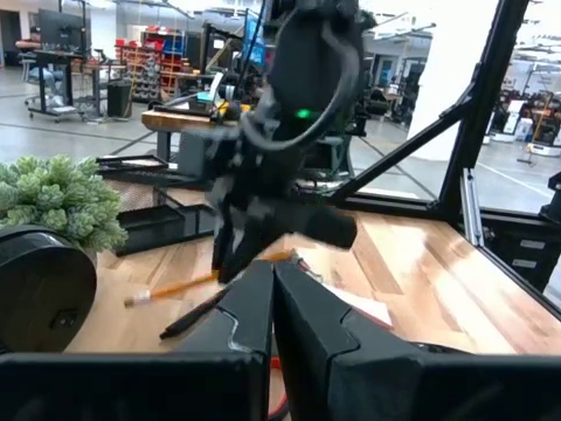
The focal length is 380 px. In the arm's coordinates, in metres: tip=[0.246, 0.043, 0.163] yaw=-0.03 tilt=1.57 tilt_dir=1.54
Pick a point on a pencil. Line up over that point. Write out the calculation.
Pencil: at (179, 287)
Spot straight below the gripper: below the image
Offset right in the image ≈ -0.065 m
Offset up in the image ≈ 0.271 m
Image right, in the arm's axes = (cos(yaw), sin(yaw)) = (cos(-0.03), sin(-0.03)) = (1.000, -0.030)
Image up, in the arm's axes = (-sin(yaw), cos(yaw)) = (0.030, 1.000)
Move = offset right * image right + offset up * image up = -0.065 * (1.000, -0.030) + 0.271 * (0.030, 1.000) = (-0.057, 0.273) m
Goal = tip + move = (0.246, 0.043) + (-0.057, 0.273) = (0.189, 0.316) m
Length of the move = sqrt((-0.057)^2 + 0.273^2) = 0.279 m
Lined up before moving (within 0.02 m)? 0.279 >= 0.02, so no
